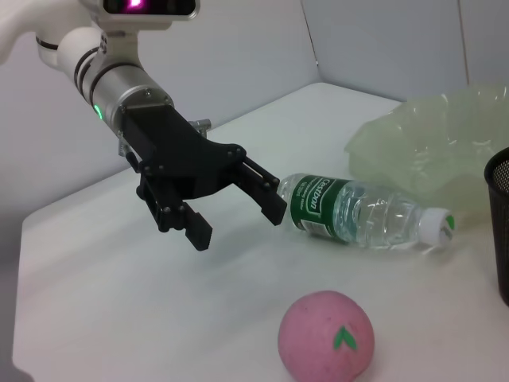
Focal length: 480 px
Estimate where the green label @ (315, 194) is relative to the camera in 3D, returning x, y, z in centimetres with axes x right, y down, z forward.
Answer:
(5.4, 0.2, 47.2)
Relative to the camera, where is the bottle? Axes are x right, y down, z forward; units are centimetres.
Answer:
(9.4, 2.0, 44.1)
